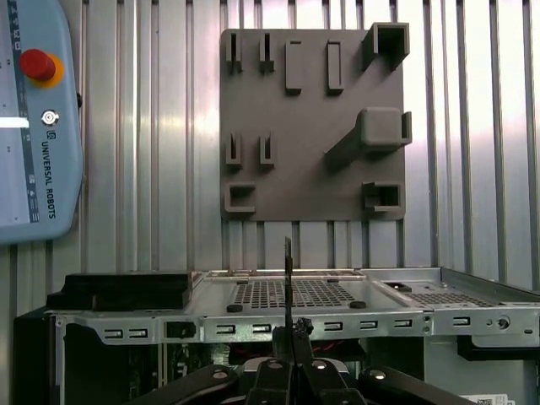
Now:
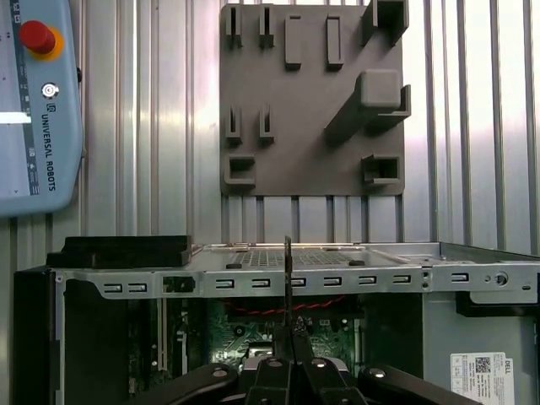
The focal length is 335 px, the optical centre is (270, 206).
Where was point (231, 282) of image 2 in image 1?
[232, 327]
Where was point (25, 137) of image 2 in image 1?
[25, 165]
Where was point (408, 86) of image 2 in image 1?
[409, 113]
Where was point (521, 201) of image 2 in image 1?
[522, 225]
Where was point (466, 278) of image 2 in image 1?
[467, 321]
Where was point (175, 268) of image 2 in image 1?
[176, 312]
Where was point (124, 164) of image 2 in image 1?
[124, 189]
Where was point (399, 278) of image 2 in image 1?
[400, 322]
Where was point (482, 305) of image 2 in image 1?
[484, 349]
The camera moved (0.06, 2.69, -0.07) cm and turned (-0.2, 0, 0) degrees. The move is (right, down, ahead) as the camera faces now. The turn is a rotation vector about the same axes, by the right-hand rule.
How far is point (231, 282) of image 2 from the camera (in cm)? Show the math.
Same point in image 1: (232, 327)
Lens distortion: small
With the camera's turn undone = (232, 327) rotated by (0.2, 0, 0) degrees = (232, 326)
Disparity in y = 326 - 282 = 44 px
Pixels from centre = 326 - 206 = 120 px
Depth = (focal length * move down - pixels from centre * move ahead) / disparity = (335 * 2.69 - 120 * (-0.07)) / 44 = (901.15 - (-8.4)) / 44 = 909.55 / 44 = 20.7 cm
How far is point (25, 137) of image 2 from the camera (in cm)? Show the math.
Same point in image 1: (25, 165)
Lens distortion: small
With the camera's turn undone = (25, 165) rotated by (0.2, 0, 0) degrees = (25, 164)
Disparity in y = 164 - 137 = 27 px
Pixels from centre = 164 - 206 = -42 px
Depth = (focal length * move down - pixels from centre * move ahead) / disparity = (335 * 2.69 - (-42) * (-0.07)) / 27 = (901.15 - 2.94) / 27 = 898.21 / 27 = 33.3 cm
